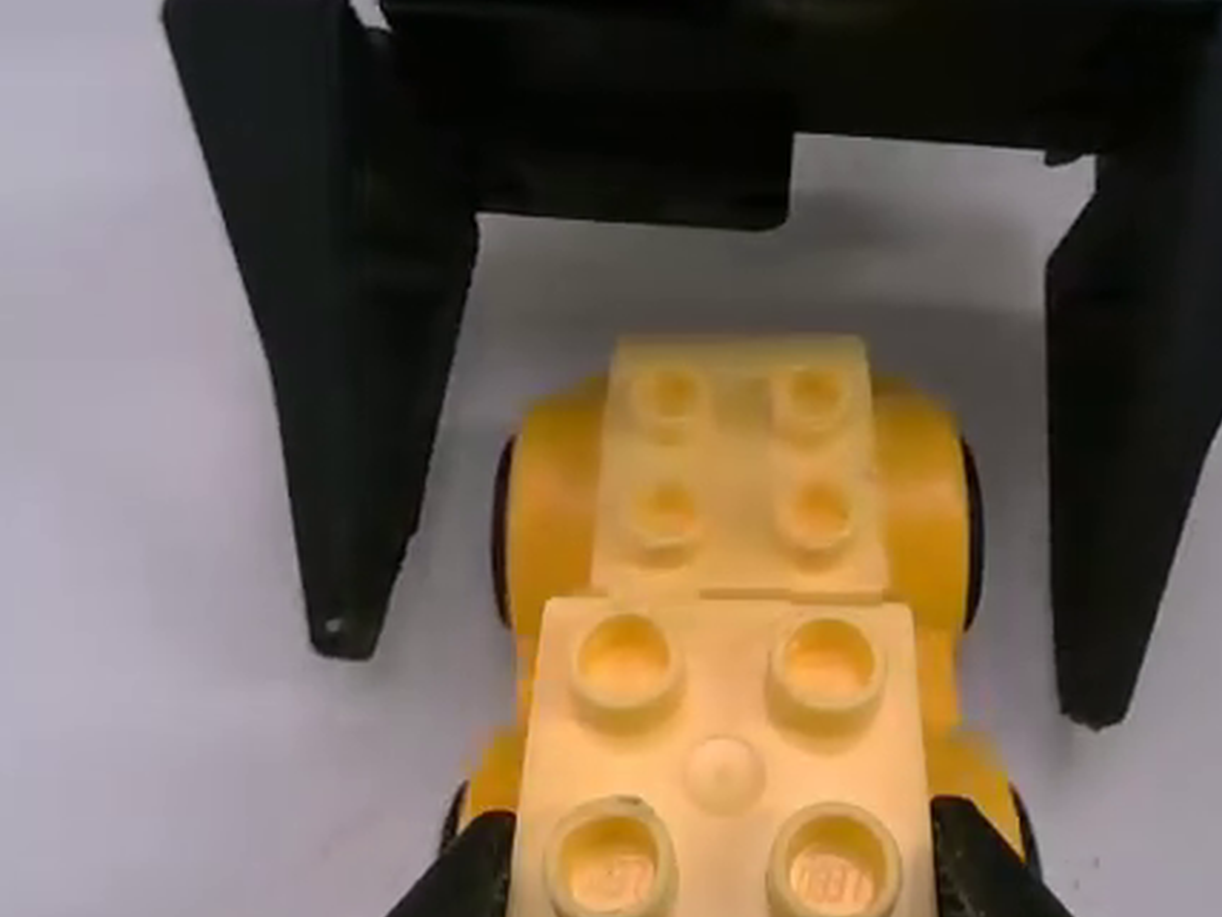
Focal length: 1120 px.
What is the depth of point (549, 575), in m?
0.12
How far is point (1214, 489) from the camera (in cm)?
17.2
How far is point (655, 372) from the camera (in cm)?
12.6
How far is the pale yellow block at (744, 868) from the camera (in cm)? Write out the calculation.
Physical size ≈ 3.1 cm
Opposite edges: (515, 868), (932, 868)
Apparent size = 932 - 515 = 417 px
Depth = focal length * physical size / apparent size = 1120 * 3.1 / 417 = 8.3 cm
